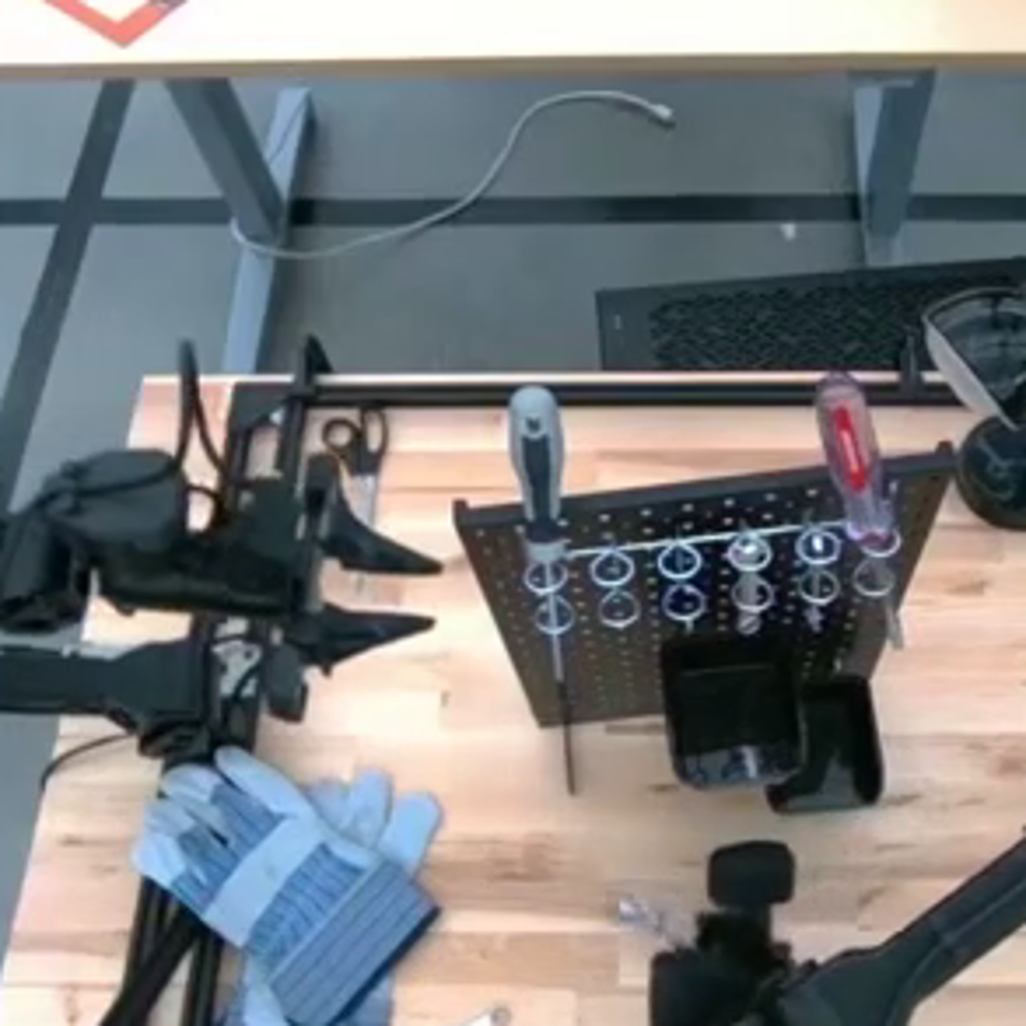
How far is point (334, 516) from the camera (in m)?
0.756
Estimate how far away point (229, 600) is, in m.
0.716
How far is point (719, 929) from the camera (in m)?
0.812
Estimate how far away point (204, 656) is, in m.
0.937
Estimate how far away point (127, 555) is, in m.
0.657
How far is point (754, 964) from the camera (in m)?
0.780
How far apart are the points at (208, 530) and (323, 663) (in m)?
0.115
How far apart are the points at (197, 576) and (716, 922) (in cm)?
43.8
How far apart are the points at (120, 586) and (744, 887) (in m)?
0.465
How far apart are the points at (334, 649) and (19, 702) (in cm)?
30.7
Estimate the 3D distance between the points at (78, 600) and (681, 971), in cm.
45.8
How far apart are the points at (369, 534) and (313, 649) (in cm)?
9.2
